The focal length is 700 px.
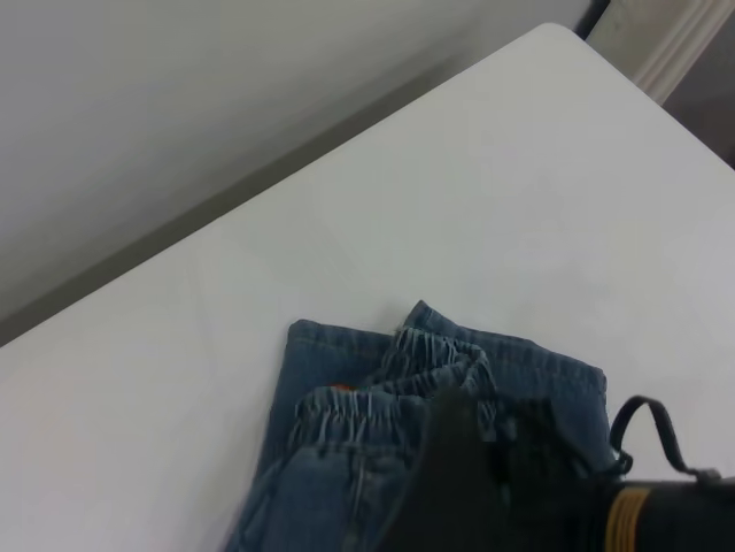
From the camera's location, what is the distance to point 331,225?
56.6 centimetres

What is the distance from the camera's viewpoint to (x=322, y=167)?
593mm

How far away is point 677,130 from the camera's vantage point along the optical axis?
74.3 cm

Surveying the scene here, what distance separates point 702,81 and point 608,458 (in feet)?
3.39

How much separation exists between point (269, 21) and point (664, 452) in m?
0.44

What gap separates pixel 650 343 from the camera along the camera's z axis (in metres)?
0.60

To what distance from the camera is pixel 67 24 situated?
379mm

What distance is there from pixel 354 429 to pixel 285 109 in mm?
296

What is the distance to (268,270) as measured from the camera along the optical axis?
0.53 m

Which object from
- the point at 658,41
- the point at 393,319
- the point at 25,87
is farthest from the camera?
the point at 658,41

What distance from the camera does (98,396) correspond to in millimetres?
458

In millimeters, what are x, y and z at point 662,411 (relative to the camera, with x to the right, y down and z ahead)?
(226, 100, 560)

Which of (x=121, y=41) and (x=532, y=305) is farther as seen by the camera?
(x=532, y=305)

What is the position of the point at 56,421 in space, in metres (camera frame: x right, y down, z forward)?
(-0.199, 0.086, 0.445)

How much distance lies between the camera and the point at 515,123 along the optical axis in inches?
26.87

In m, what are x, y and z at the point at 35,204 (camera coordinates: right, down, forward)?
(-0.224, -0.053, 0.467)

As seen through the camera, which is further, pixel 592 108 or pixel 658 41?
pixel 658 41

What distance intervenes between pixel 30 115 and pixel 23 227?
0.10m

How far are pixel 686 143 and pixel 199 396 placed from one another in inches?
22.03

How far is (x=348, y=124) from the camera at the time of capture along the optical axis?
725 millimetres

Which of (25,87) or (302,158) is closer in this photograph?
(25,87)

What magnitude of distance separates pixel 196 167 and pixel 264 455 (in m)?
0.25

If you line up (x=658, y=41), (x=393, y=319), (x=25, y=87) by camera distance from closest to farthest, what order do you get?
(x=25, y=87) < (x=393, y=319) < (x=658, y=41)
